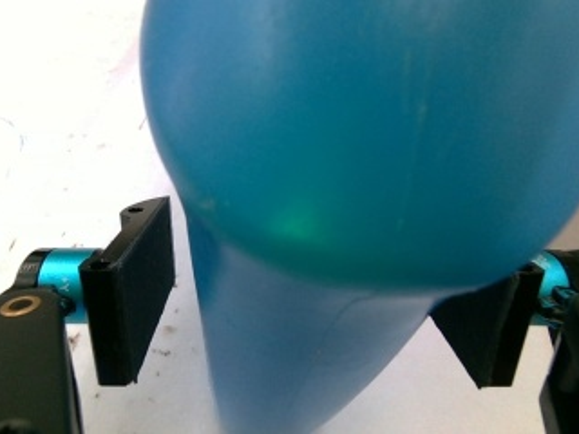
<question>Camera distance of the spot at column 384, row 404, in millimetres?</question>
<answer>178 mm.</answer>
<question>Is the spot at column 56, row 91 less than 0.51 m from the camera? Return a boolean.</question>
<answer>True</answer>
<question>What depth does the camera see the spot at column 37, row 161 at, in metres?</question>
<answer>0.222 m.</answer>
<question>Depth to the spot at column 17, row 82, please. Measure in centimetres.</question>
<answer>25.6 cm.</answer>
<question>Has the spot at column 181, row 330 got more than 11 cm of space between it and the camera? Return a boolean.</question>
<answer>True</answer>
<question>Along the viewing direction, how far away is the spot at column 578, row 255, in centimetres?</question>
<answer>8.6 cm.</answer>
